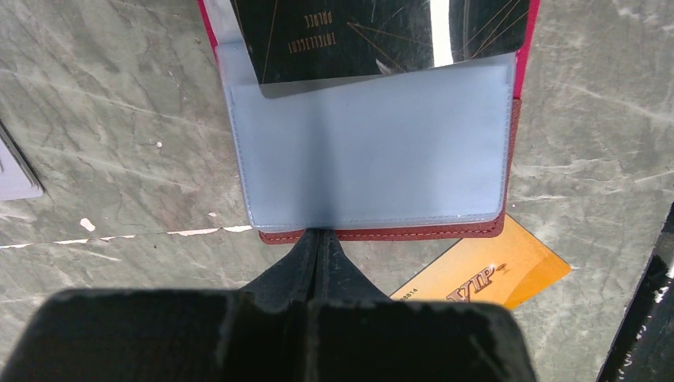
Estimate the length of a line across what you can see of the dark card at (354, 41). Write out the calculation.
Physical span: about 8.3 cm
Edge pixels: (245, 41), (523, 41)
Apparent span = 523 - 245 = 278 px
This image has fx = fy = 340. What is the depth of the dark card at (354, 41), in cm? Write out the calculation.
Distance = focal length * physical span / apparent span = 340 * 8.3 / 278 = 10.2 cm
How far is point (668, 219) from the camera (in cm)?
14.4
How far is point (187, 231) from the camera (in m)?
0.16
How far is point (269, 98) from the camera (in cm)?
11.2
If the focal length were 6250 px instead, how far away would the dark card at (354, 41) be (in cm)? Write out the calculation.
Distance = focal length * physical span / apparent span = 6250 * 8.3 / 278 = 186.6 cm
